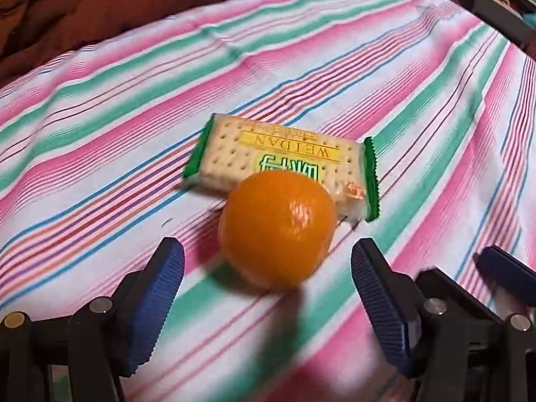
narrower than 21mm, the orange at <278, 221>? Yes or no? no
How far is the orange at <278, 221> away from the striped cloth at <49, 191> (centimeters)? 13.3
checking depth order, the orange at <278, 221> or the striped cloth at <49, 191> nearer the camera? orange
